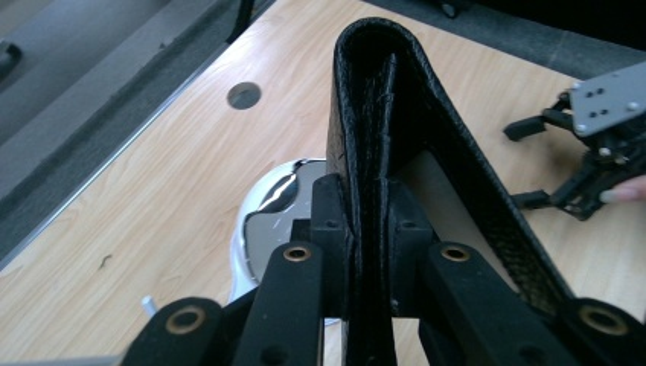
Operator: ok so the stand near (267, 221) and the point at (564, 205), which one is further away from the camera in this shot
Robot: The point at (564, 205)
Operator: How distant is the point at (87, 124) from the stand near (267, 221)?
Robot: Approx. 133.7 cm
Operator: depth of the point at (418, 288)
Robot: Approx. 7.8 cm
Operator: Tell me the distance from the viewpoint to the point at (87, 124).
Robot: Approx. 125.7 cm
Operator: Tell me the distance from the camera to the point at (127, 128).
Robot: Approx. 123.6 cm
Operator: Tell me by how much the point at (43, 72) is farther from the camera than the point at (247, 43).
Robot: Approx. 87.6 cm
Operator: How far away from the viewer does the point at (95, 144) sit?
Robot: Approx. 121.8 cm
